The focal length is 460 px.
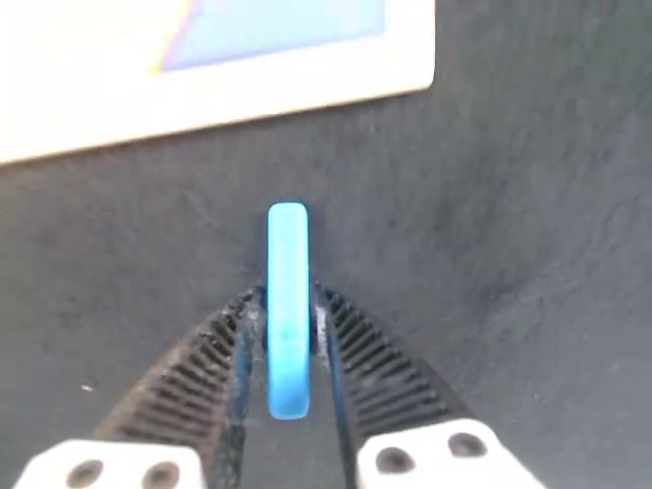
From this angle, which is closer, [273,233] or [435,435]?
[435,435]

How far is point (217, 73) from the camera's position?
0.107 m

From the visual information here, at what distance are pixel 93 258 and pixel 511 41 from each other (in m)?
0.123

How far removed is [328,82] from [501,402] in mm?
142

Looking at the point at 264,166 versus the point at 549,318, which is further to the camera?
the point at 549,318

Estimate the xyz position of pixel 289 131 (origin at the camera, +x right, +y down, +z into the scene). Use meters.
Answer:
(-0.008, -0.027, 0.118)

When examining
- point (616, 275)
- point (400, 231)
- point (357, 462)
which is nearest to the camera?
point (357, 462)

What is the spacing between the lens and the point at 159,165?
115 mm

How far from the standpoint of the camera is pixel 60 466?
7.1 cm

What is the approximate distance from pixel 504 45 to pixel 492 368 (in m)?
0.113

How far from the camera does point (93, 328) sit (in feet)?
0.431

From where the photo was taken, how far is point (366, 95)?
117 mm

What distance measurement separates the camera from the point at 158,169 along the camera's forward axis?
116mm

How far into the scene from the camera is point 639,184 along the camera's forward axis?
149mm

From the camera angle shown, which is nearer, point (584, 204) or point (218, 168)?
point (218, 168)

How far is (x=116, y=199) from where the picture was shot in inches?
4.59

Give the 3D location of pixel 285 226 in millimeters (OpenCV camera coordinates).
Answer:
(-9, -3, 122)

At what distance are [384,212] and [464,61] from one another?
4.5 cm

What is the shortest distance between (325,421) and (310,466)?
0.91 inches

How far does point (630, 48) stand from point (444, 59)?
0.055m

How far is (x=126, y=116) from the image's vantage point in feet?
0.354

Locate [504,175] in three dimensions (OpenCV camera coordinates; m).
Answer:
(0.055, -0.018, 0.137)

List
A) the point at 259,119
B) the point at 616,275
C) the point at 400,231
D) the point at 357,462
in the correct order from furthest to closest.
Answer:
the point at 616,275, the point at 400,231, the point at 259,119, the point at 357,462
